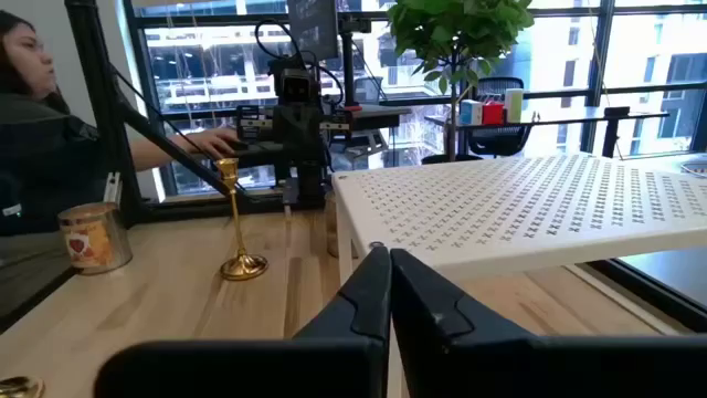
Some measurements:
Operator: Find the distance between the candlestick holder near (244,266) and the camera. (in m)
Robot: Estimated at 0.510m.
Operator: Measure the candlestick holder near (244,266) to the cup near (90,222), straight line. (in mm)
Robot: Straight line: 229mm.
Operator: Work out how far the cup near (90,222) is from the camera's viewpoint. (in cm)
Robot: About 50.4cm from the camera.
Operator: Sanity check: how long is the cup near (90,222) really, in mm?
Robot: About 106mm.
